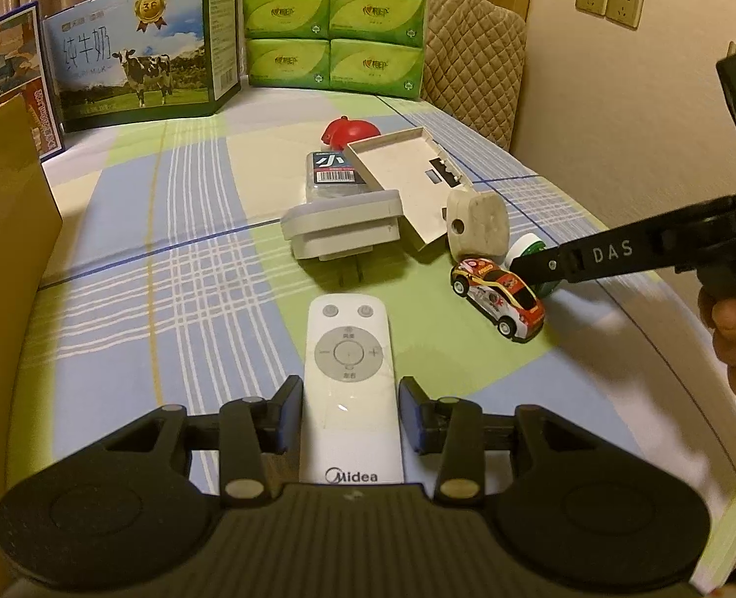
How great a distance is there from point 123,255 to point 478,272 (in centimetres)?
24.1

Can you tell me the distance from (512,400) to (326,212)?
0.444 feet

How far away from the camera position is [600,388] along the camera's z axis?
180 millimetres

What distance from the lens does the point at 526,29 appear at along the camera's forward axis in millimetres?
681

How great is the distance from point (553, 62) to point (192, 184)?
0.855 meters

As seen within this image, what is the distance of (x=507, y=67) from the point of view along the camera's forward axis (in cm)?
66.7

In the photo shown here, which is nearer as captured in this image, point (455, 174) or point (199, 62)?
point (455, 174)

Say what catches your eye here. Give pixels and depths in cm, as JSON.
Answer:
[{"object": "white remote", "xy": [350, 376], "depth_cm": 15.4}]

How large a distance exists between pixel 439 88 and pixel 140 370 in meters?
0.725

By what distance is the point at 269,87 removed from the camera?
0.480 meters

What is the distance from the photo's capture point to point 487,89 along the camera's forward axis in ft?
2.268

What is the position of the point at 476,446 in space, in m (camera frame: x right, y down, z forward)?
(0.025, 0.033, 0.076)

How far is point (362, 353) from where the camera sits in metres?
0.163

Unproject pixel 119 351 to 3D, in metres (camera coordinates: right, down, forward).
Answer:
(-0.137, 0.030, 0.169)

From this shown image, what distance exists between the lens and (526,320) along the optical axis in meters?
0.190

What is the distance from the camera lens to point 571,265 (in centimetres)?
14.3

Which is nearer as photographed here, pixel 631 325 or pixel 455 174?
pixel 631 325

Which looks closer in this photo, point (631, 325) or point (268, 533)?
point (268, 533)
